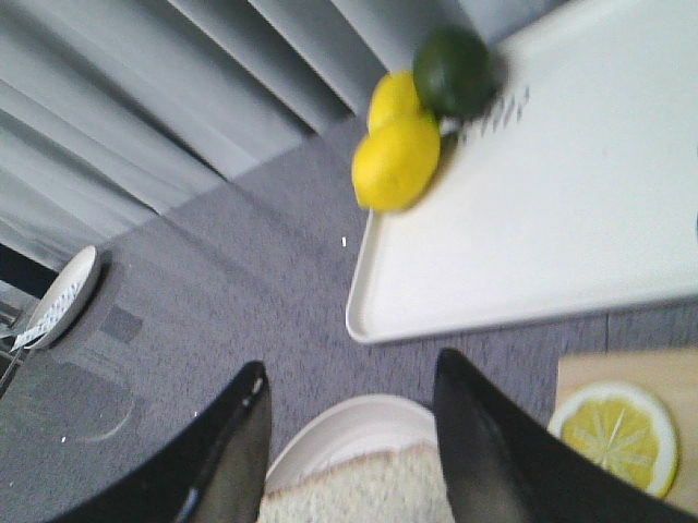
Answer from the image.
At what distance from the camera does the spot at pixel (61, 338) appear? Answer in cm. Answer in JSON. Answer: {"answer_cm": 92.9}
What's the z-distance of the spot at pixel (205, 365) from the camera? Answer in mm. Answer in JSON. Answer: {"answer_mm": 553}
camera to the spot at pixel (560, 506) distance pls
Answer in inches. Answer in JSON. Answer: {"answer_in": 2.4}
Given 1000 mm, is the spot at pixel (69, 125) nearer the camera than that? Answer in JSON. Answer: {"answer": true}
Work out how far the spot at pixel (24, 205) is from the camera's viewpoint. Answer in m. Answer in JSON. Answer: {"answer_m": 1.058}
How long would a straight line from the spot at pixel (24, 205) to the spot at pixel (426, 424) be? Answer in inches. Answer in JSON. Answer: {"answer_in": 40.3}
